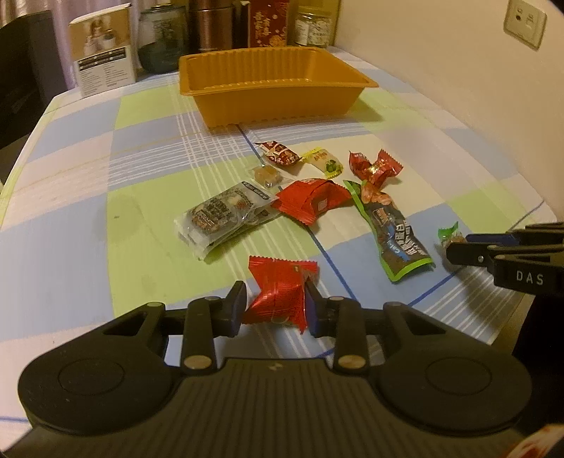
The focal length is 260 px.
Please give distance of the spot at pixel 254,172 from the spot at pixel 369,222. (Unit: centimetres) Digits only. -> 12.2
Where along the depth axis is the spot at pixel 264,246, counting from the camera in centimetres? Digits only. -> 21.5
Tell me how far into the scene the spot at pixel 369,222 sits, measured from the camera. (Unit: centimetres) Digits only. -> 23.1
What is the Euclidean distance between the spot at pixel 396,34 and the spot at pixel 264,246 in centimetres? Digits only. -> 65.0
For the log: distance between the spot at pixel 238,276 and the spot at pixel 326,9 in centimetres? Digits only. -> 81.8
